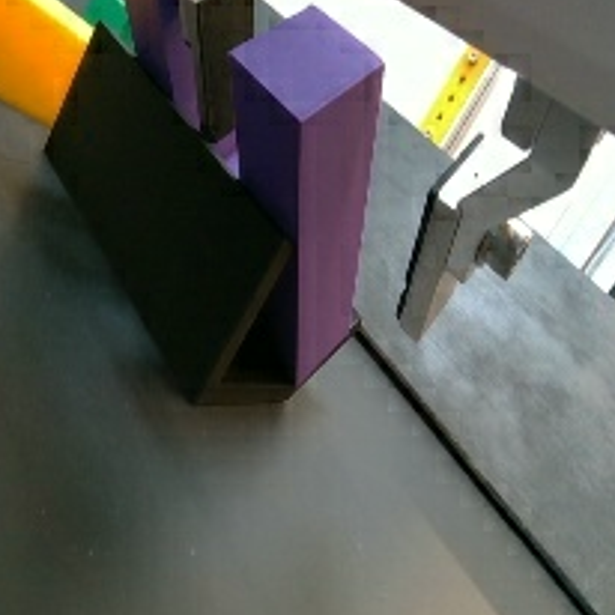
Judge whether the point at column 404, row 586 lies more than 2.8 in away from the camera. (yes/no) yes
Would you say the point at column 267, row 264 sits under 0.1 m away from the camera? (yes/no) no
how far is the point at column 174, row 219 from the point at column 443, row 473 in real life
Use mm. about 208 mm
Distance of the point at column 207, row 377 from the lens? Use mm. about 144 mm
